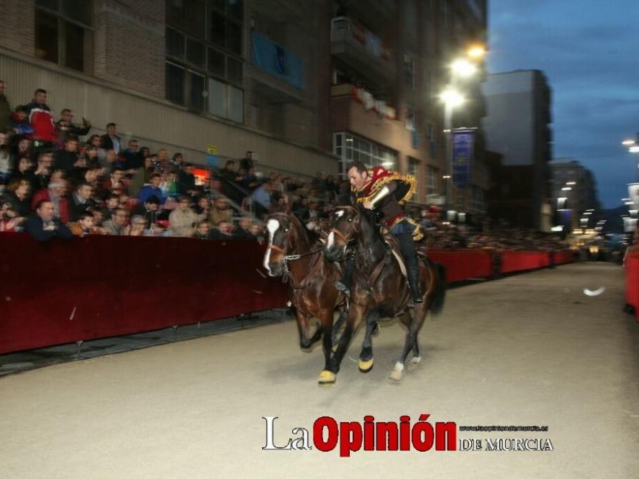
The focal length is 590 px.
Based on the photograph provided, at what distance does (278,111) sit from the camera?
26121mm

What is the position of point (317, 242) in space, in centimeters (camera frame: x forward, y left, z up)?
(752, 2, -3)

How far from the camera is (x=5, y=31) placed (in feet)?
45.3

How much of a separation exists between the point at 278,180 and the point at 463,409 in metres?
12.1

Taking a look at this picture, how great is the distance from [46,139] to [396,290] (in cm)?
753

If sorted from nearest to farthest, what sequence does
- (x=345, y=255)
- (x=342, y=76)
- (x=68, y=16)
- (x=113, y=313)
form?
(x=345, y=255) < (x=113, y=313) < (x=68, y=16) < (x=342, y=76)

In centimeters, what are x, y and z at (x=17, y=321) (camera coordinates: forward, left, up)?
(744, 380, -103)

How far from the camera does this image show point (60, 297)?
26.1 feet

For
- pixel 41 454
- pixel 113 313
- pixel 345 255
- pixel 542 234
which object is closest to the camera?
pixel 41 454

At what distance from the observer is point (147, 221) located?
436 inches

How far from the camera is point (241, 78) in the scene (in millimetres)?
22832

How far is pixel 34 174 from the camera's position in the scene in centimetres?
949

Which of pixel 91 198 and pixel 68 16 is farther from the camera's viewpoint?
pixel 68 16

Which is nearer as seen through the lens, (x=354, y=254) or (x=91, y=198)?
(x=354, y=254)

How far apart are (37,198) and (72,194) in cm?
73

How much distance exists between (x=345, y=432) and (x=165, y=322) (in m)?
5.59

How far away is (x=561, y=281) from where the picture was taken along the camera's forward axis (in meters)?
26.9

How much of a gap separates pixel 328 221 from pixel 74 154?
20.1 feet

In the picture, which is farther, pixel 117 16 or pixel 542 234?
pixel 542 234

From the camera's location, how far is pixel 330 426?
4960 mm

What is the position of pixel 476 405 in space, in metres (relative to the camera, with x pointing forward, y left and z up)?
(5.78, -1.55, -1.63)

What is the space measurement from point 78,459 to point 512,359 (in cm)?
585

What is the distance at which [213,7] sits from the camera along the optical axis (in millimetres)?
21368
